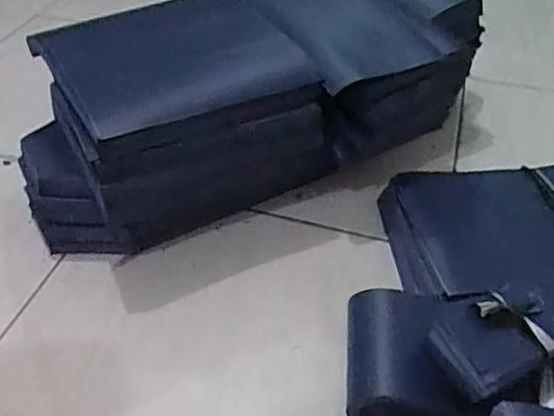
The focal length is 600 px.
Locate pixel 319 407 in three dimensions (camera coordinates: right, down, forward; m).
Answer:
(0.036, 0.174, 0.536)

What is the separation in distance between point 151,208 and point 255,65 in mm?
185

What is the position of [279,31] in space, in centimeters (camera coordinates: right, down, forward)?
(0.2, -19.2, 64.5)

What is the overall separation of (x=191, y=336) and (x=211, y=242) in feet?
0.413

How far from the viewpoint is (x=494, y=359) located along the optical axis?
1.578 feet

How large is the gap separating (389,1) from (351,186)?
0.225 metres

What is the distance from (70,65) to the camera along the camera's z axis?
25.24 inches

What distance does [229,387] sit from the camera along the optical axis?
545 millimetres

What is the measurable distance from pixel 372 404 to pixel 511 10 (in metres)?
0.795

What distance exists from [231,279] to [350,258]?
5.18 inches

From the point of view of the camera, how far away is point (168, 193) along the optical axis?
59.2 cm

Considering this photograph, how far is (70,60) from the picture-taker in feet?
2.113

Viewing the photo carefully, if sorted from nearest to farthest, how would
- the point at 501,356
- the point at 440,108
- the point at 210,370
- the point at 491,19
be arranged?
the point at 501,356, the point at 210,370, the point at 440,108, the point at 491,19

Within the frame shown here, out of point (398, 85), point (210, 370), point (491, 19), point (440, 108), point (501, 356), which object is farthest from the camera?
point (491, 19)

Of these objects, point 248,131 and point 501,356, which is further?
point 248,131

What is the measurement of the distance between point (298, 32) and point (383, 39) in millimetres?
96

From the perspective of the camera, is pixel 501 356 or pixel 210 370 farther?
pixel 210 370

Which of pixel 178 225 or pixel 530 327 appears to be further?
pixel 178 225

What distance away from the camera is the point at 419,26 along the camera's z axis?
69.0cm

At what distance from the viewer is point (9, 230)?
2.258ft

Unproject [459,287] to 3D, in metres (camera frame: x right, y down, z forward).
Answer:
(0.165, 0.072, 0.562)

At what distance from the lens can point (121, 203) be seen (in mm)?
581

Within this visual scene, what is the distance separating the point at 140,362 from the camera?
0.561 metres
